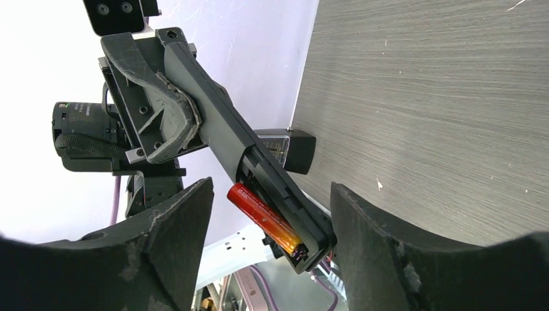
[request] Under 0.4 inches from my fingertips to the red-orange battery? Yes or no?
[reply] no
